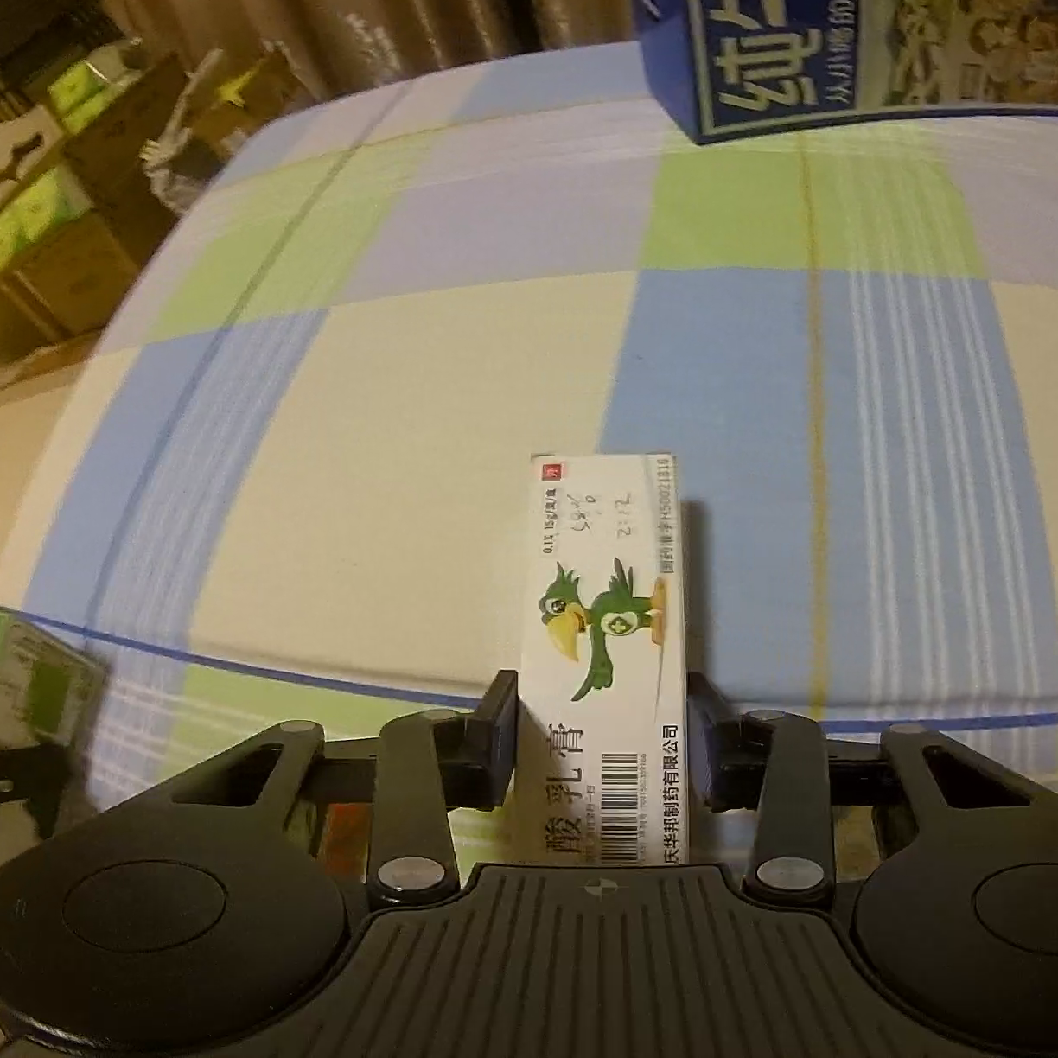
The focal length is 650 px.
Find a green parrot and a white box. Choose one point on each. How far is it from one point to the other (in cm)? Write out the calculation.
Green parrot: at (613, 615), depth ≈ 13.7 cm
White box: at (599, 751), depth ≈ 12.5 cm
Difference in the image plane ≈ 2.7 cm
Depth difference = 13.7 − 12.5 = 1.2 cm
Straight-line distance = √(difference in the image plane² + depth difference²) = √(2.7² + 1.2²) = 3.0 cm
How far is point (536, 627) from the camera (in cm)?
13.7
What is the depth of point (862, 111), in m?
0.275
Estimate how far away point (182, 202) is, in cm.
75.9
